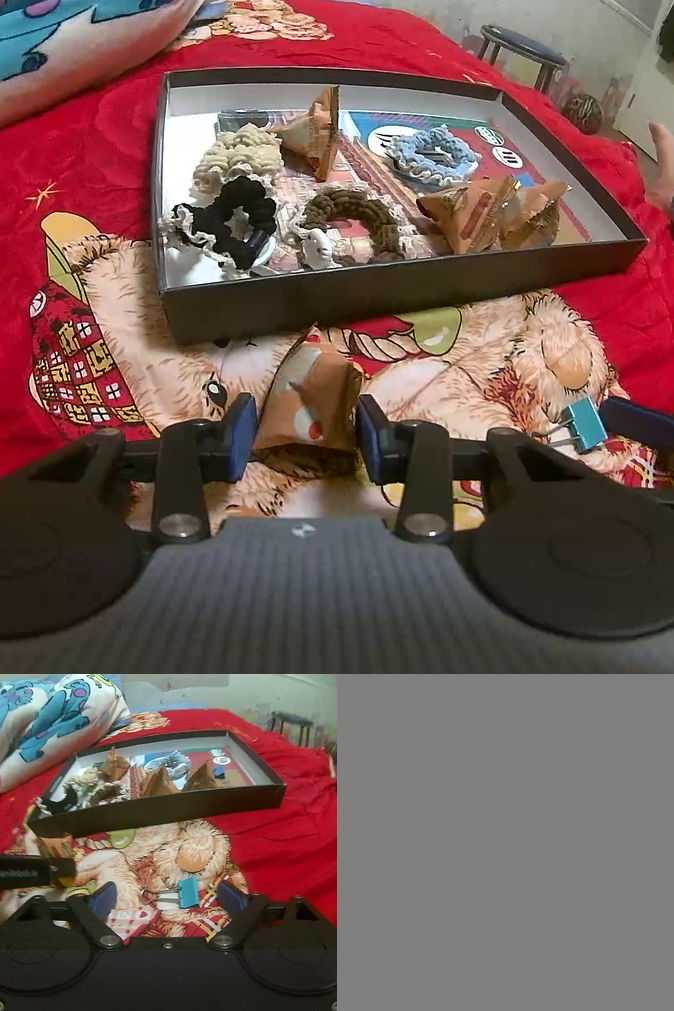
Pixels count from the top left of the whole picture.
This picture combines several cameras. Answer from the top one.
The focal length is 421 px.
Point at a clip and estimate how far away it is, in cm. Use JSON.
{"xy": [586, 424], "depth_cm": 17.4}
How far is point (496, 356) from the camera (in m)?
0.200
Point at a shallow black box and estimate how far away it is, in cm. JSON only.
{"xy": [400, 283], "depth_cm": 18.5}
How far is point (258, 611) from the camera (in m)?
0.043
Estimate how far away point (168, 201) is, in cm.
23.5
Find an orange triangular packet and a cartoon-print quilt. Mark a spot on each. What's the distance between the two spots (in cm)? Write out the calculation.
Orange triangular packet: pixel (310, 401), depth ≈ 14.1 cm
Cartoon-print quilt: pixel (0, 29), depth ≈ 23.5 cm
Offset in the image plane ≈ 38.4 cm
Depth offset = 23.5 - 14.1 = 9.4 cm
Total distance = sqrt(offset in the image plane^2 + depth offset^2) = sqrt(38.4^2 + 9.4^2) = 39.5 cm
